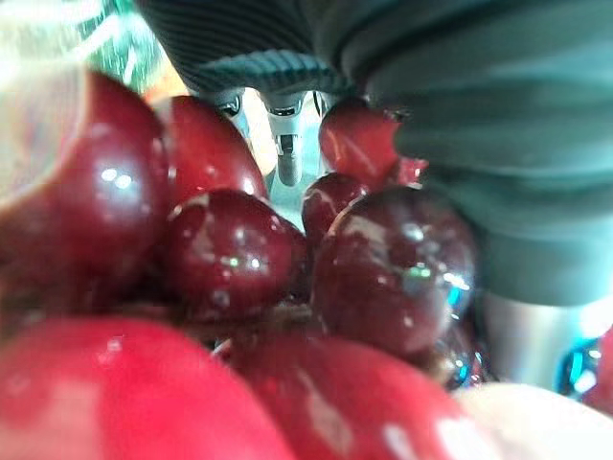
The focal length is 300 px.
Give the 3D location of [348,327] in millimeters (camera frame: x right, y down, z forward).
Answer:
(8, 17, 63)

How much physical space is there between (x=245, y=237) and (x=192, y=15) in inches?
1.86

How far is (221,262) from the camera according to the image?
70 millimetres

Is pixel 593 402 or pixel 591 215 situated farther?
pixel 593 402

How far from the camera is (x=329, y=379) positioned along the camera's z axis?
5.0 centimetres

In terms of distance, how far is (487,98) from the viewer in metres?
0.046

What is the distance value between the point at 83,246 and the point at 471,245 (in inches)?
3.17

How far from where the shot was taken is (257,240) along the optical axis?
7.3cm

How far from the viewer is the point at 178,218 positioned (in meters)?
0.074

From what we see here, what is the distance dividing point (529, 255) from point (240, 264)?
5.8 cm

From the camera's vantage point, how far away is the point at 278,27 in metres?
0.061

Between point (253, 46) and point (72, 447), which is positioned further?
point (253, 46)

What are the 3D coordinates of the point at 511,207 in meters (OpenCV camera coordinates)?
(0.033, -0.007, 0.050)

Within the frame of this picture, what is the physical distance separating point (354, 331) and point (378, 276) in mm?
12

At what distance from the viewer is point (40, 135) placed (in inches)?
2.55

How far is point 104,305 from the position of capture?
6.7cm

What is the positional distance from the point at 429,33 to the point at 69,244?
7.9 cm

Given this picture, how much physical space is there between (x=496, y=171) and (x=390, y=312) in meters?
0.032

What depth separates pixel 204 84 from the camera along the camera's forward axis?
3.68 inches

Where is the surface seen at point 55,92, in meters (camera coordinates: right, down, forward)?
(-0.056, -0.034, 0.066)

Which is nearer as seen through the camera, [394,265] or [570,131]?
[570,131]
